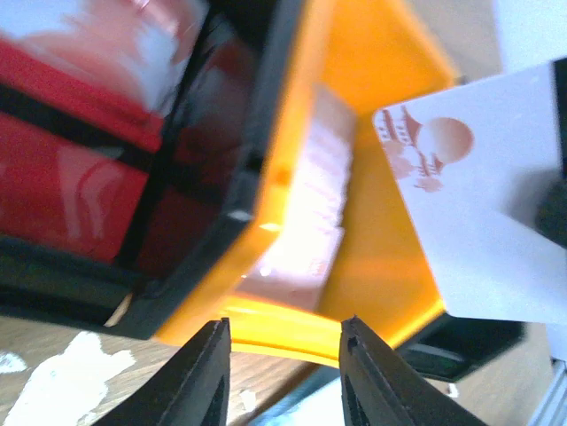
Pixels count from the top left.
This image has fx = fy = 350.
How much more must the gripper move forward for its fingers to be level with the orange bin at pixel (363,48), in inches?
About 5.8 in.
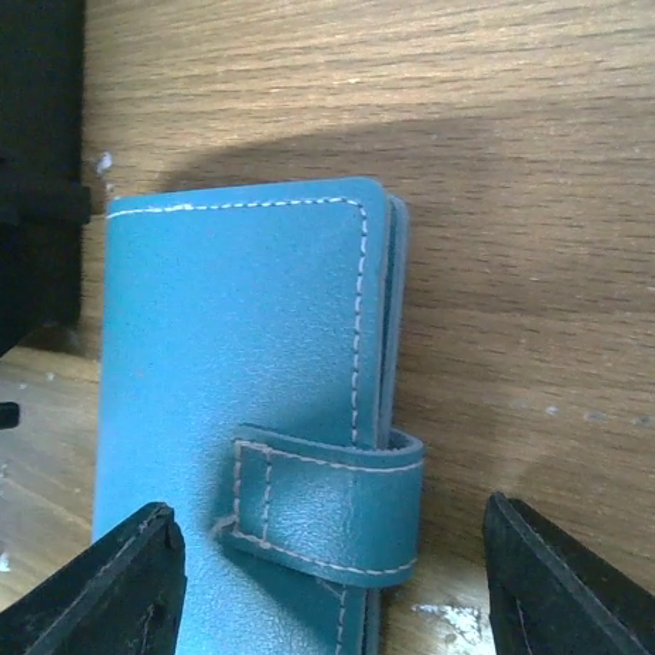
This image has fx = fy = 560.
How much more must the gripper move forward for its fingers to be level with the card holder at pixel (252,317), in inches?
About 0.7 in.
